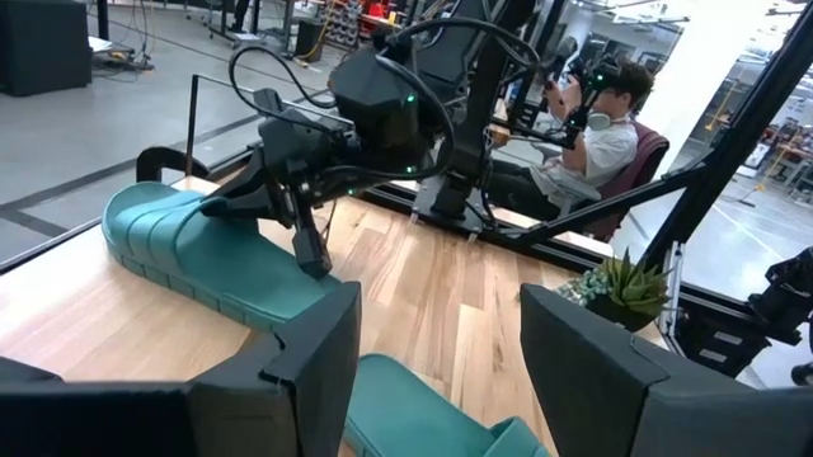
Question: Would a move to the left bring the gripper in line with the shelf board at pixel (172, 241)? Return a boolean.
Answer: true

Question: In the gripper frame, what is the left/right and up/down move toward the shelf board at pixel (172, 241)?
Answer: left 222 millimeters and down 77 millimeters

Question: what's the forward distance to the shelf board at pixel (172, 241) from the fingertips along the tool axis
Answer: 242 millimeters

